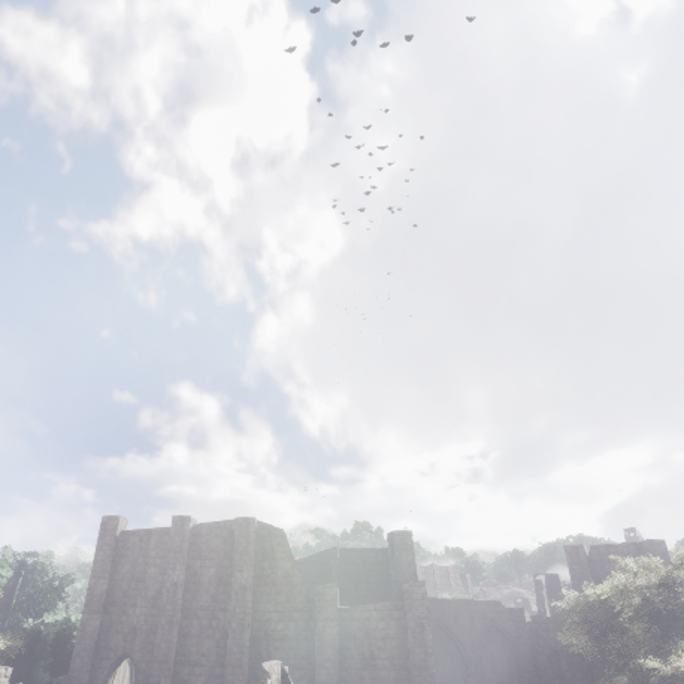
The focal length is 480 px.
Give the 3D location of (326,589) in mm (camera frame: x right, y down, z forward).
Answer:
(-1041, 14798, 26422)

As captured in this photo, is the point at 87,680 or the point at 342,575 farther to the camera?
the point at 342,575

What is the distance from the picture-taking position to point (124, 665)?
2526 centimetres

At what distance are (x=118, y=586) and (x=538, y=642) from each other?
94.4 ft

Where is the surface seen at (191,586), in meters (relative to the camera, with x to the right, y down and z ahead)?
(-9.27, 15.38, 26.92)

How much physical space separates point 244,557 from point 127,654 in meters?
8.58

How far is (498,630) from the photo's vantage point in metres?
34.0

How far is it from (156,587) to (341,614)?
11439 mm

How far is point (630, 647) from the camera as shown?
18.5 metres

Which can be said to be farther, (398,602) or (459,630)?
(459,630)

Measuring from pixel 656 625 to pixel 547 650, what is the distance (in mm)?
12337

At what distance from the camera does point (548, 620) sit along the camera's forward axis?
33.5 m

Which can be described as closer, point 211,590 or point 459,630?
point 211,590

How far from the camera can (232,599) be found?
2611 centimetres

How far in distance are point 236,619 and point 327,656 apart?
18.1 feet

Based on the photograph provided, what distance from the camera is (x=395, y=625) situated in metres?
25.6

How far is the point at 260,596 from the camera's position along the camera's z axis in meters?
26.5

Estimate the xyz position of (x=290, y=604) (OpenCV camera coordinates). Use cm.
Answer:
(-313, 1577, 2629)

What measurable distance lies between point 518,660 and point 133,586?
2688 centimetres

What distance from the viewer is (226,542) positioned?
93.2 ft

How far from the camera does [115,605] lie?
26.4 m
